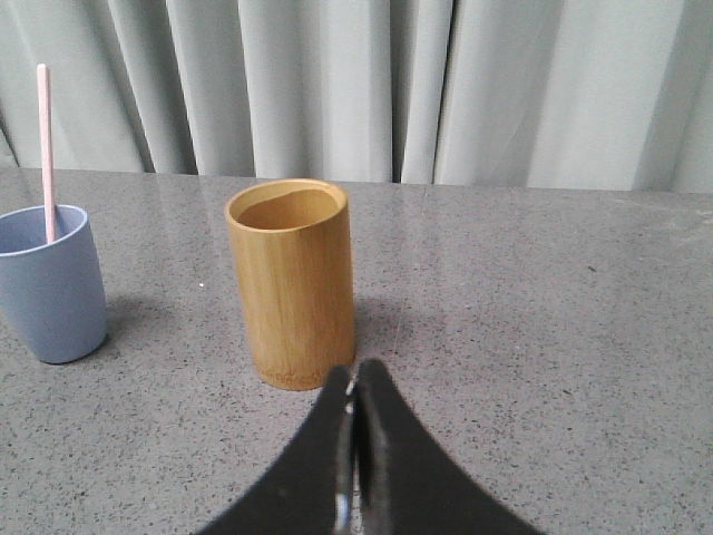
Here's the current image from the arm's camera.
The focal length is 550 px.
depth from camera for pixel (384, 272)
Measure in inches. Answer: The depth is 20.5 in.
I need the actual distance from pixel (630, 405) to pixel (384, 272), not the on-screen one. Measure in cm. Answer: I'd say 23.2 cm.
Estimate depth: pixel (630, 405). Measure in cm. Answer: Around 36.4 cm.
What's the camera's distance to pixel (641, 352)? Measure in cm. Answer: Roughly 40.9 cm from the viewpoint.
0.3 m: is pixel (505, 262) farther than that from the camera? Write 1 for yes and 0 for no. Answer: 1
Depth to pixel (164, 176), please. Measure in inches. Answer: Somewhere near 29.7 in.
